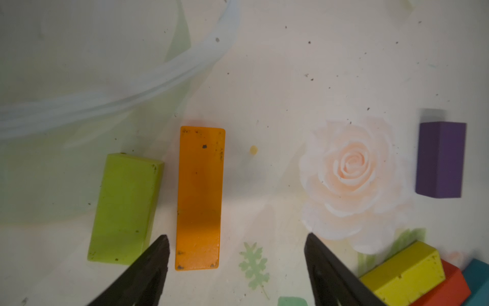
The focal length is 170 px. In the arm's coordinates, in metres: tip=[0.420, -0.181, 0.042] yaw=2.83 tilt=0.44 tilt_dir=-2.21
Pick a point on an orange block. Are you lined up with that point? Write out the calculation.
Orange block: pixel (201, 168)
Where the gripper would land: (232, 216)
Offset right in the image ≈ -0.021 m
Offset up in the image ≈ 0.037 m
Image right, in the arm's axes = (cos(yaw), sin(yaw)) = (cos(2.83), sin(2.83)) = (-0.952, 0.307)
Image up, in the arm's axes = (-sin(yaw), cos(yaw)) = (-0.307, -0.952)
Move = offset right × image right + offset up × image up = -0.021 × (-0.952, 0.307) + 0.037 × (-0.307, -0.952) = (0.009, -0.042) m
New position = tip + move = (0.420, -0.181) + (0.009, -0.042) = (0.429, -0.223) m
Distance to move = √(0.009² + (-0.042)²) = 0.043 m
Lined up (within 0.02 m)? 0.043 ≥ 0.02, so no
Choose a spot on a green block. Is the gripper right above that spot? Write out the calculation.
Green block: pixel (131, 181)
Where the gripper would land: (232, 216)
Offset right in the image ≈ -0.064 m
Offset up in the image ≈ 0.031 m
Image right, in the arm's axes = (cos(yaw), sin(yaw)) = (cos(2.83), sin(2.83)) = (-0.952, 0.307)
Image up, in the arm's axes = (-sin(yaw), cos(yaw)) = (-0.307, -0.952)
Move = offset right × image right + offset up × image up = -0.064 × (-0.952, 0.307) + 0.031 × (-0.307, -0.952) = (0.051, -0.049) m
New position = tip + move = (0.420, -0.181) + (0.051, -0.049) = (0.471, -0.230) m
Distance to move = √(0.051² + (-0.049)²) = 0.071 m
Lined up (within 0.02 m)? 0.071 ≥ 0.02, so no
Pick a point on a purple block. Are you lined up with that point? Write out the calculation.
Purple block: pixel (442, 136)
Where the gripper would land: (232, 216)
Offset right in the image ≈ 0.179 m
Offset up in the image ≈ 0.057 m
Image right, in the arm's axes = (cos(yaw), sin(yaw)) = (cos(2.83), sin(2.83)) = (-0.952, 0.307)
Image up, in the arm's axes = (-sin(yaw), cos(yaw)) = (-0.307, -0.952)
Move = offset right × image right + offset up × image up = 0.179 × (-0.952, 0.307) + 0.057 × (-0.307, -0.952) = (-0.188, 0.001) m
New position = tip + move = (0.420, -0.181) + (-0.188, 0.001) = (0.232, -0.180) m
Distance to move = √((-0.188)² + 0.001²) = 0.188 m
Lined up (within 0.02 m)? 0.188 ≥ 0.02, so no
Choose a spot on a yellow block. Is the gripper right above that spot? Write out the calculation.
Yellow block: pixel (411, 273)
Where the gripper would land: (232, 216)
Offset right in the image ≈ 0.155 m
Offset up in the image ≈ -0.053 m
Image right, in the arm's axes = (cos(yaw), sin(yaw)) = (cos(2.83), sin(2.83)) = (-0.952, 0.307)
Image up, in the arm's axes = (-sin(yaw), cos(yaw)) = (-0.307, -0.952)
Move = offset right × image right + offset up × image up = 0.155 × (-0.952, 0.307) + (-0.053) × (-0.307, -0.952) = (-0.131, 0.098) m
New position = tip + move = (0.420, -0.181) + (-0.131, 0.098) = (0.289, -0.083) m
Distance to move = √((-0.131)² + 0.098²) = 0.164 m
Lined up (within 0.02 m)? 0.164 ≥ 0.02, so no
